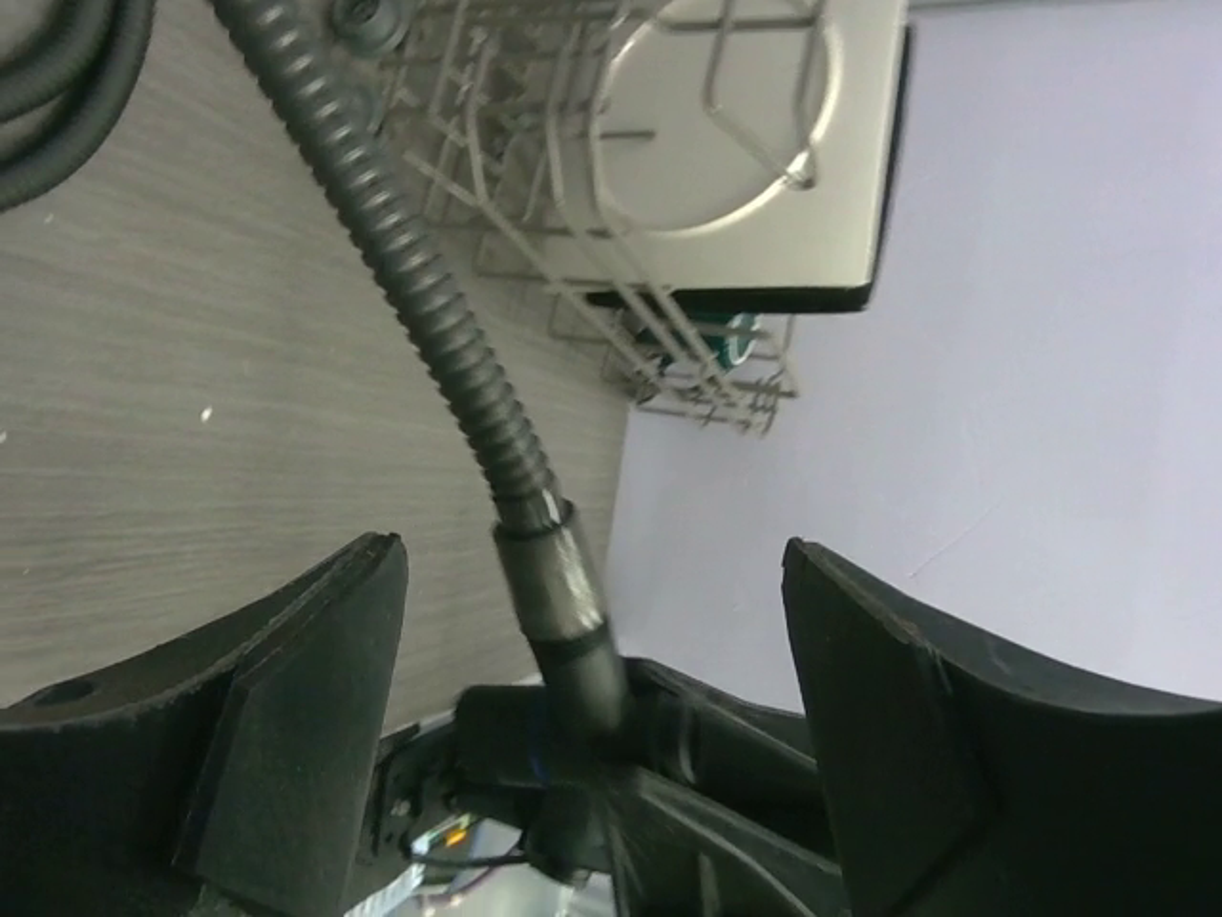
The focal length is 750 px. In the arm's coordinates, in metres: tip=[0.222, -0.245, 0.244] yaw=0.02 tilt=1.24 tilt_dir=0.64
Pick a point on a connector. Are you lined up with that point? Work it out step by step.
Connector: pixel (558, 602)
Spot straight below the gripper: (544, 545)
Gap right in the image ≈ 0.002 m
Gap up in the image ≈ -0.013 m
Image right, in the arm's axes = (cos(yaw), sin(yaw)) = (cos(0.02), sin(0.02)) = (1.000, 0.020)
Image up, in the arm's axes = (-sin(yaw), cos(yaw)) = (-0.020, 1.000)
Move = gap right · image right + gap up · image up = 0.002 · (1.000, 0.020) + (-0.013) · (-0.020, 1.000) = (0.002, -0.013) m
Goal = tip + move = (0.222, -0.245) + (0.002, -0.013) = (0.224, -0.258) m
Distance to move = √(0.002² + (-0.013)²) = 0.013 m
Lined up (within 0.02 m)? 0.013 < 0.02, so yes
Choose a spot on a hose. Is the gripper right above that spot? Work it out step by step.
Hose: pixel (430, 306)
Spot straight below the gripper: (544, 545)
Gap right in the image ≈ -0.016 m
Gap up in the image ≈ 0.049 m
Image right, in the arm's axes = (cos(yaw), sin(yaw)) = (cos(0.02), sin(0.02)) = (1.000, 0.020)
Image up, in the arm's axes = (-sin(yaw), cos(yaw)) = (-0.020, 1.000)
Move = gap right · image right + gap up · image up = -0.016 · (1.000, 0.020) + 0.049 · (-0.020, 1.000) = (-0.017, 0.049) m
Goal = tip + move = (0.222, -0.245) + (-0.017, 0.049) = (0.205, -0.196) m
Distance to move = √((-0.017)² + 0.049²) = 0.052 m
Lined up (within 0.02 m)? 0.052 ≥ 0.02, so no
